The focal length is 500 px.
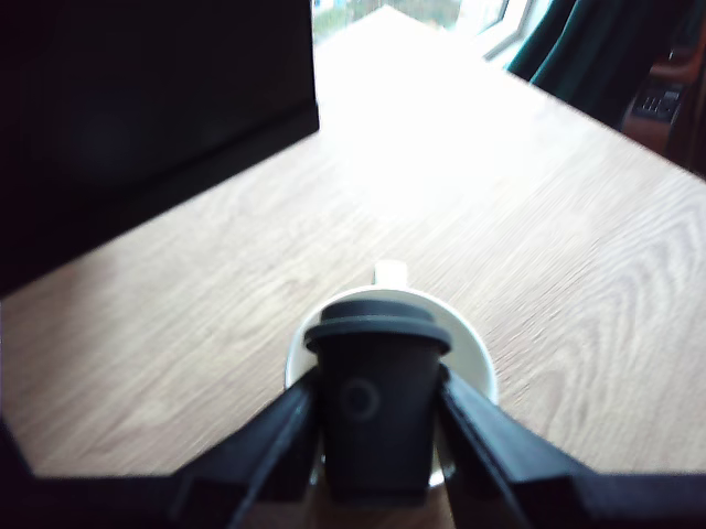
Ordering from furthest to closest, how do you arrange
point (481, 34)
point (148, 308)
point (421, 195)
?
point (481, 34), point (421, 195), point (148, 308)

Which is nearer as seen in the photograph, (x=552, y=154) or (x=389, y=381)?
(x=389, y=381)

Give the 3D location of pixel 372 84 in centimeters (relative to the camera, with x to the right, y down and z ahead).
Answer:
(1.7, -15.3, 42.5)

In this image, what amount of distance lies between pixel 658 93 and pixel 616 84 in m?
0.078

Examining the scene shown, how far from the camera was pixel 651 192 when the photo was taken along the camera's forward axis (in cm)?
37.5

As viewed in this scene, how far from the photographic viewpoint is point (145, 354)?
0.275 m

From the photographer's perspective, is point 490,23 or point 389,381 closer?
point 389,381

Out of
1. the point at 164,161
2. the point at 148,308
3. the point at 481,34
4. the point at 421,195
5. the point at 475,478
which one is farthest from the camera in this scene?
the point at 481,34

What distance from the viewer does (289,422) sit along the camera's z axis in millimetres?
98

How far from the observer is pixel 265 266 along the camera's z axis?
1.027 feet

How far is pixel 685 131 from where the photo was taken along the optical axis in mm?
966

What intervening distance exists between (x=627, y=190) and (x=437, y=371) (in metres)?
0.326

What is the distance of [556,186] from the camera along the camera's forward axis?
1.216 ft

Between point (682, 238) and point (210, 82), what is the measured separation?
332 millimetres

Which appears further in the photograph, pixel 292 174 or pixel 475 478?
pixel 292 174

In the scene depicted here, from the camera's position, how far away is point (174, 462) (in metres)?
0.245

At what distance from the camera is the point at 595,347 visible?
29.8 cm

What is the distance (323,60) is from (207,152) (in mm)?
281

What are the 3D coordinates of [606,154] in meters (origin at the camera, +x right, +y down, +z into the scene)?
(0.199, -0.086, 0.395)

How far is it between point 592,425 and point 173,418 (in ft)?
0.724

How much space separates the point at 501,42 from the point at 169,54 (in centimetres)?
189.4

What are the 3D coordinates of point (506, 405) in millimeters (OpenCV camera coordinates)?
(84, 77, 274)

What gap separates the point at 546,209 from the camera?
35.7 centimetres
